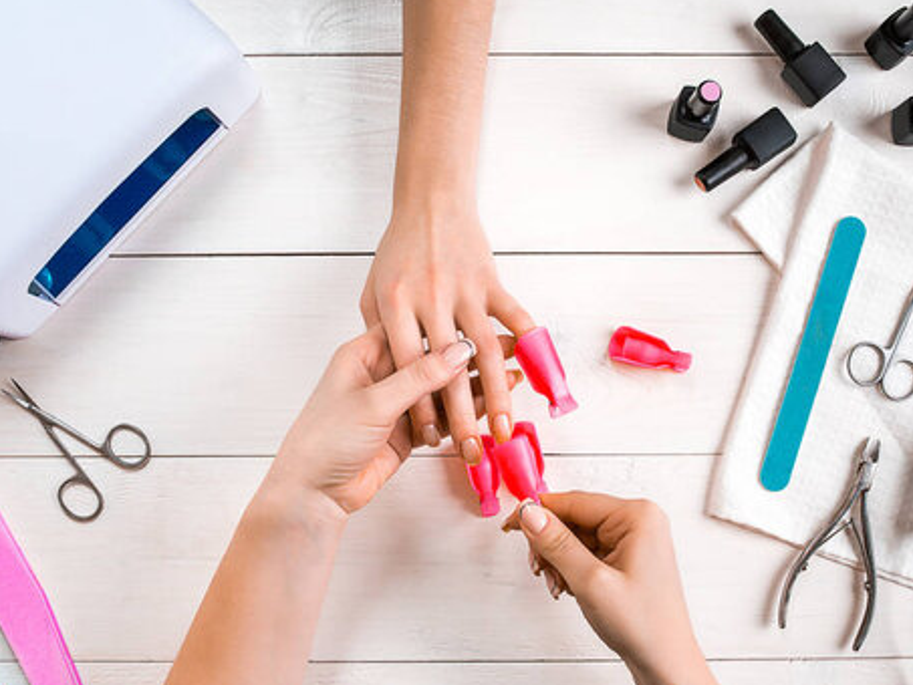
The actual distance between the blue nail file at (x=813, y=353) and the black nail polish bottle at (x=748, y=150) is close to 131 millimetres.
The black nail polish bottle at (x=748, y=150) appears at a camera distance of 593 millimetres.
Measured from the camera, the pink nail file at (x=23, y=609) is 595 millimetres away.
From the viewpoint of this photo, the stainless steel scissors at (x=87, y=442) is 606 millimetres away.
